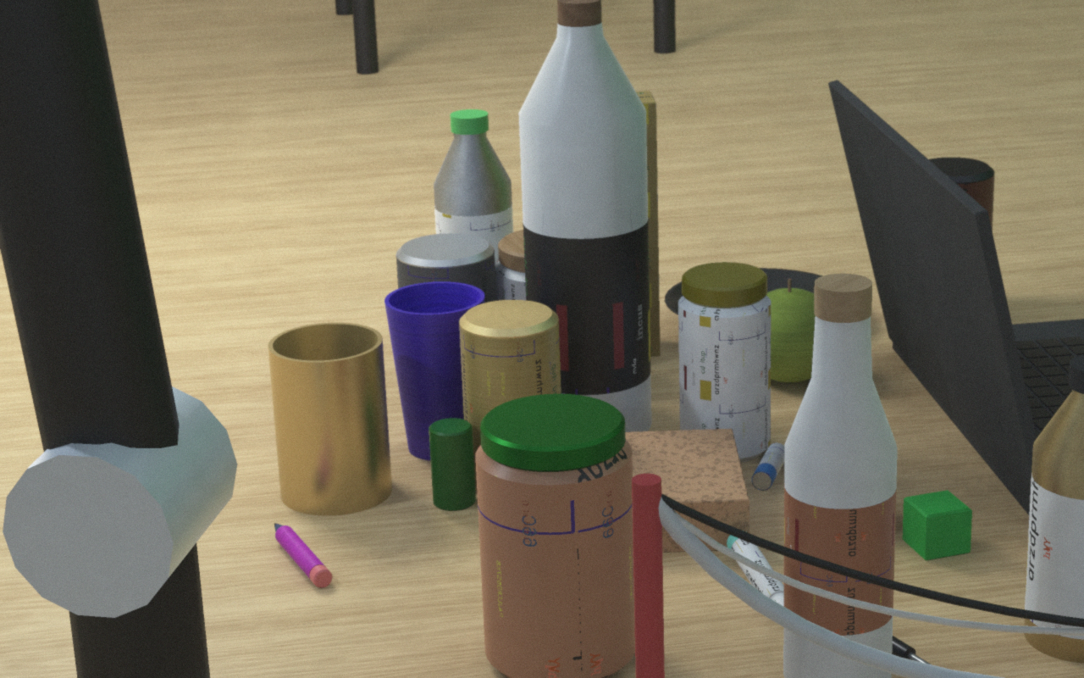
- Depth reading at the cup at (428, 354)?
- 1.44m
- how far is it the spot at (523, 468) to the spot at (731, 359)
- 0.33m
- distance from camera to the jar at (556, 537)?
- 1.13m
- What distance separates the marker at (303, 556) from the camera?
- 1.31m
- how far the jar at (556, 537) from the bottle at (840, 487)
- 0.15m
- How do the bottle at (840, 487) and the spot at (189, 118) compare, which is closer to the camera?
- the bottle at (840, 487)
